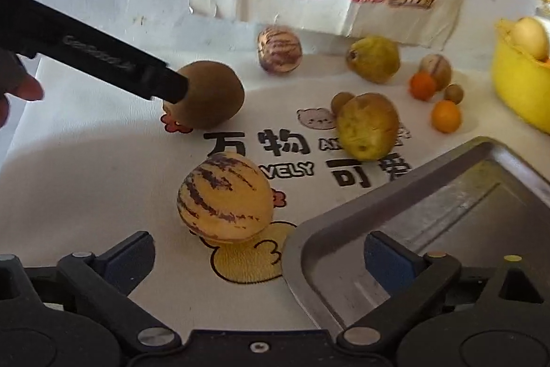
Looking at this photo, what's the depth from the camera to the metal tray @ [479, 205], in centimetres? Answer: 26.4
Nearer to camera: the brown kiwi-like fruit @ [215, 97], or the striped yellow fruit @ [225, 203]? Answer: striped yellow fruit
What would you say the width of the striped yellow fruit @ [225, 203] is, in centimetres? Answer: 5.1
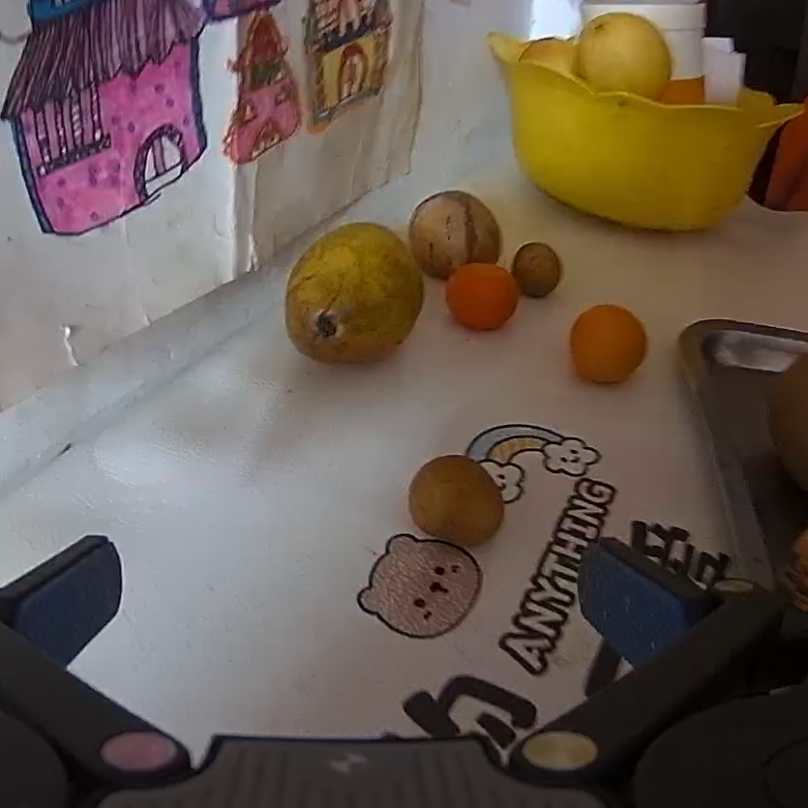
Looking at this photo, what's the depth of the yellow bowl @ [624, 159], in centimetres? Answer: 39.6
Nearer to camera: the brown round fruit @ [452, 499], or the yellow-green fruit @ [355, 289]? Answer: brown round fruit
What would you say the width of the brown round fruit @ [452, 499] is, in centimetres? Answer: 3.0
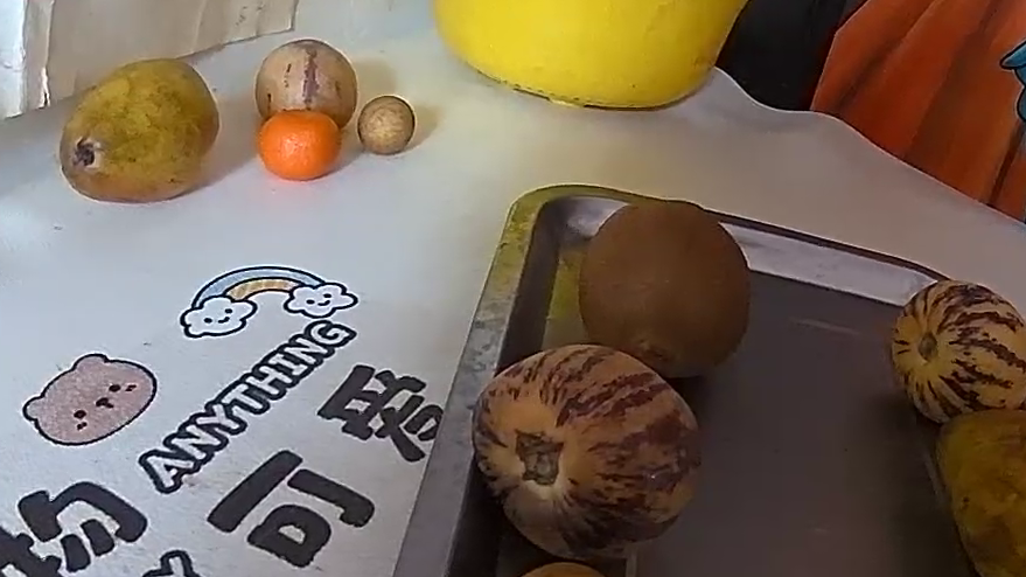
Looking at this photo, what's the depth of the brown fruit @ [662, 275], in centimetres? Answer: 25.8
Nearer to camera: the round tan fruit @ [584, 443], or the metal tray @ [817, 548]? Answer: round tan fruit
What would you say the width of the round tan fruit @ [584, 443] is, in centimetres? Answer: 4.8
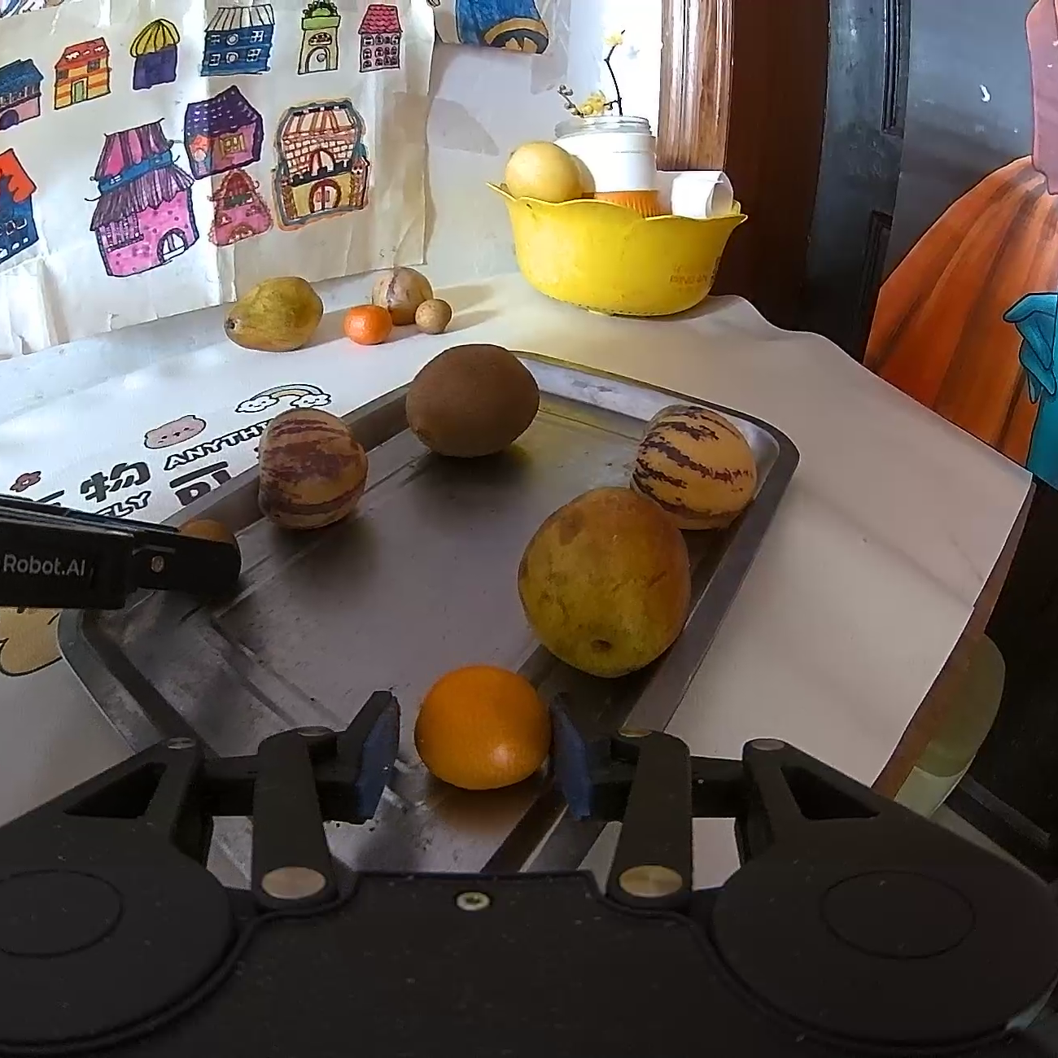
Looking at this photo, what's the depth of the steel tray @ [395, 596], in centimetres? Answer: 22.4
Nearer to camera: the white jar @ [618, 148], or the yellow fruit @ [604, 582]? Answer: yellow fruit
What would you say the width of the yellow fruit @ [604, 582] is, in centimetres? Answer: 5.2
